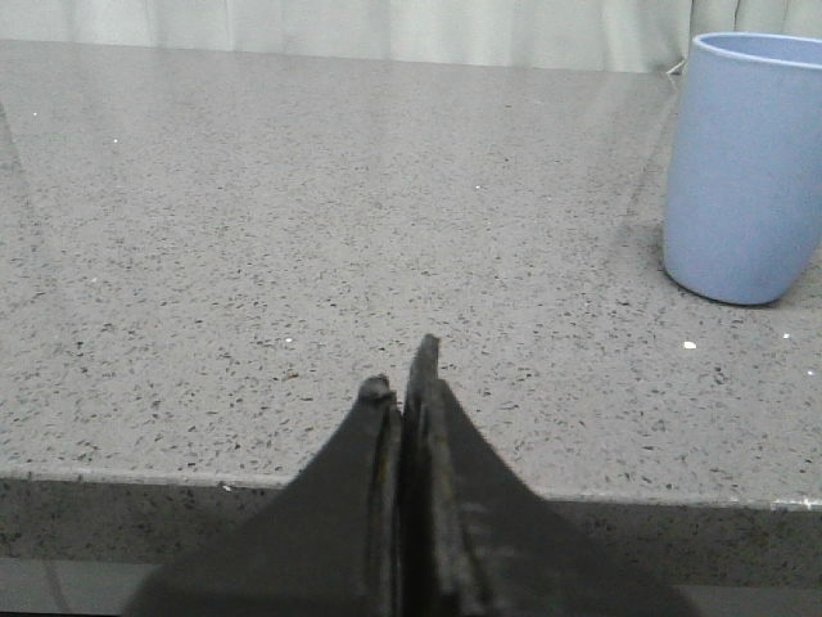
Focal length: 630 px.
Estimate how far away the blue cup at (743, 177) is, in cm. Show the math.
Actual size: about 12.0 cm
Endpoints: (743, 34), (743, 304)
Size in the image = 304 - 34 = 270 px
Distance from the camera = focal length * actual size / size in the image = 630 * 12.0 / 270 = 28.0 cm
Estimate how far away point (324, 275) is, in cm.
29.1
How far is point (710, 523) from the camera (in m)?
0.187
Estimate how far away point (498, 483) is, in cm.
7.7
